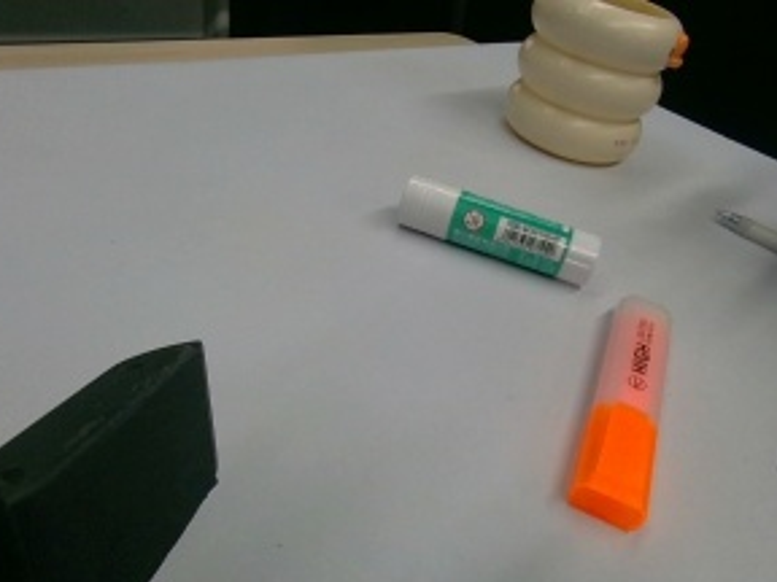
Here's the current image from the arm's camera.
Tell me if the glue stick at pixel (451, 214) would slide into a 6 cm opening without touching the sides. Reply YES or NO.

YES

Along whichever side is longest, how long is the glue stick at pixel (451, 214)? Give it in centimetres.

9.7

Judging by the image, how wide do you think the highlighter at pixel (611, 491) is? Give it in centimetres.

2.4

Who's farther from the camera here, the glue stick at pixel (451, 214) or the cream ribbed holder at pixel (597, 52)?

cream ribbed holder

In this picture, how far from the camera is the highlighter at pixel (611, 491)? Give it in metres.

0.182

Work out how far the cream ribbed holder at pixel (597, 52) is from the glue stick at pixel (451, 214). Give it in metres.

0.169

